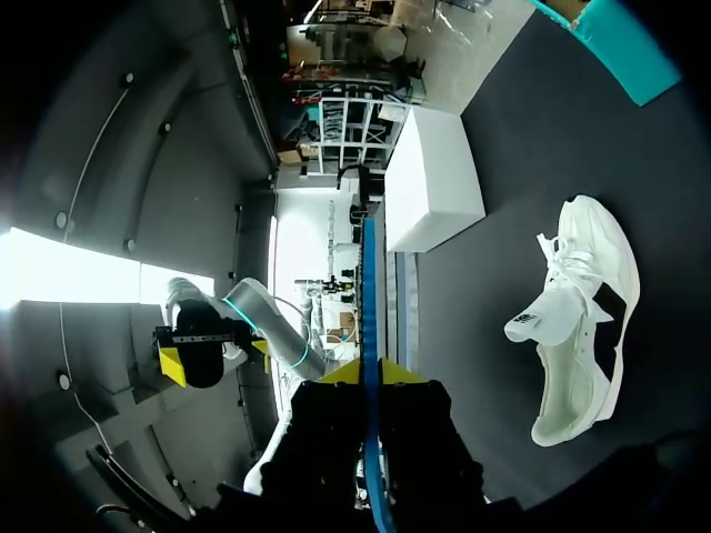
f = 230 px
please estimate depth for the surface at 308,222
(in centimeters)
450.5 cm or so.

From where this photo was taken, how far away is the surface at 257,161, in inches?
Its depth is about 152.9 in.

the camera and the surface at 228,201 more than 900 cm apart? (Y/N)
N.

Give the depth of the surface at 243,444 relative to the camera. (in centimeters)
The depth is 335.7 cm.

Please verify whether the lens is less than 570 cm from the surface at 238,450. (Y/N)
Y.

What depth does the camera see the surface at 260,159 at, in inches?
Maybe 152.3 in.

